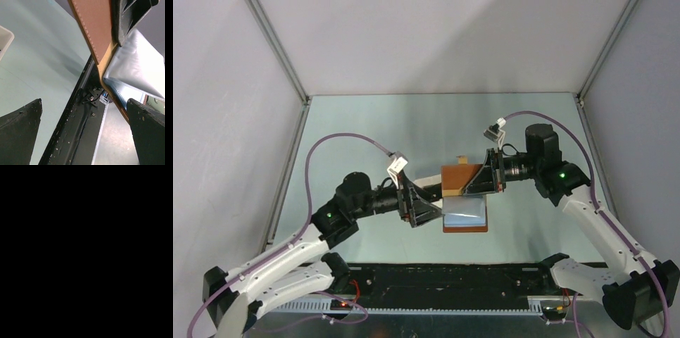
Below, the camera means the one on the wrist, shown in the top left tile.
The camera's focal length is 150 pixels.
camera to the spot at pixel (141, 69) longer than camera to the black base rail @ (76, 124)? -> no
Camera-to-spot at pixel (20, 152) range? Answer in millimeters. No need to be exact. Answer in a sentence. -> The spot at pixel (20, 152) is at a depth of 101 mm.
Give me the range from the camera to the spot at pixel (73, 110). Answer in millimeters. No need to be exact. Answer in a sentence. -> Measured from the camera, the spot at pixel (73, 110) is 453 mm away.
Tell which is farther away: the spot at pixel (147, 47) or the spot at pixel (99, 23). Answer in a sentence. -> As for the spot at pixel (147, 47) and the spot at pixel (99, 23), the farther away is the spot at pixel (147, 47).
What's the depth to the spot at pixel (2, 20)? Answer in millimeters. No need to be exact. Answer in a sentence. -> The spot at pixel (2, 20) lies at roughly 443 mm from the camera.
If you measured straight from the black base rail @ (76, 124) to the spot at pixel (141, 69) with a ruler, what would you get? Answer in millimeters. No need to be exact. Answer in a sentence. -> Going straight from the black base rail @ (76, 124) to the spot at pixel (141, 69) covers 337 mm.
